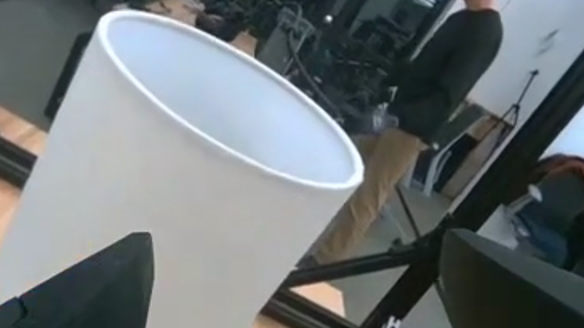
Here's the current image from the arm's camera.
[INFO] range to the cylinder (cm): 22.2
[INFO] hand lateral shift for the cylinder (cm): 4.6 to the left
